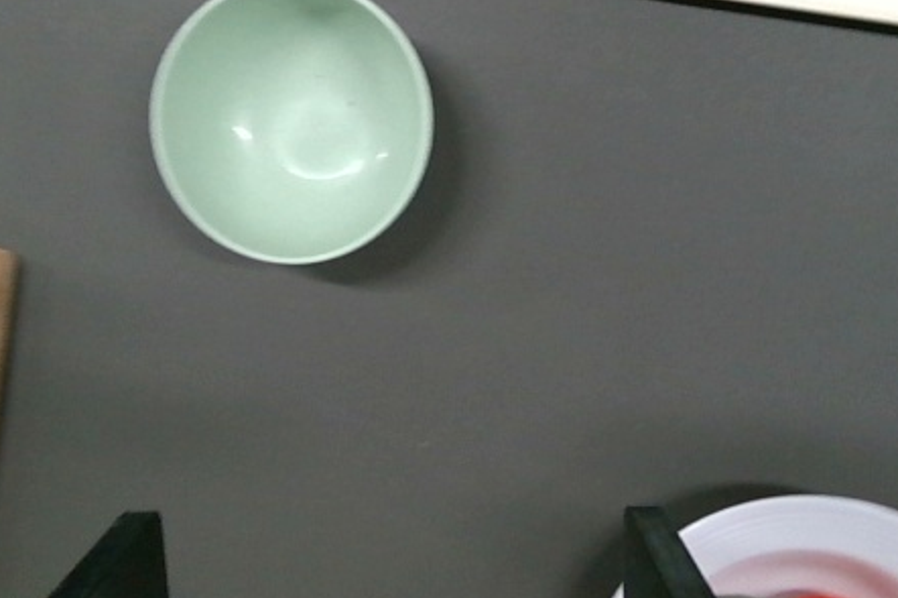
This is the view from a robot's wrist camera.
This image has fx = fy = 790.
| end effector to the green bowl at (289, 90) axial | 26 centimeters. |
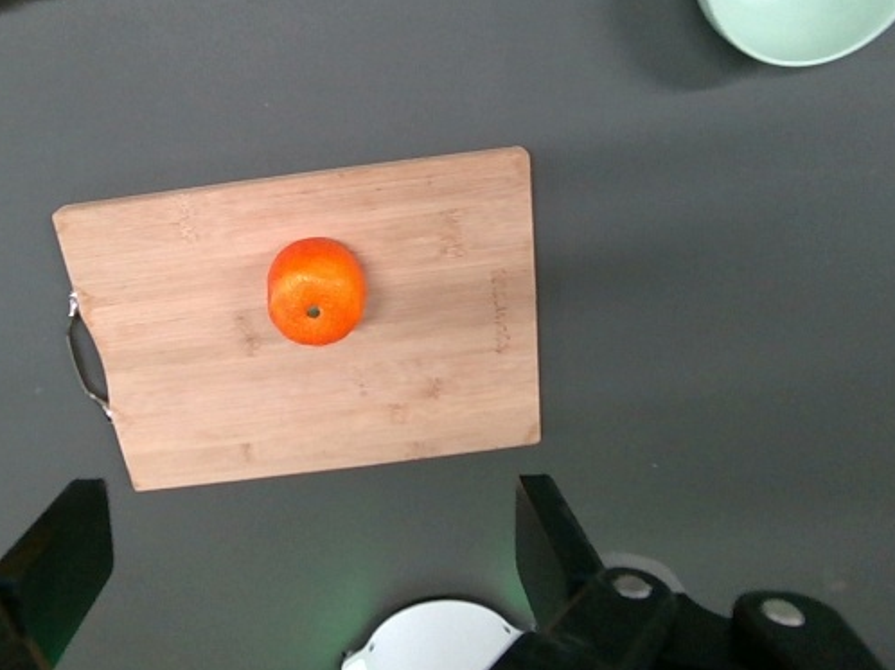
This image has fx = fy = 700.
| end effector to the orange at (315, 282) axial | 28 centimeters. |
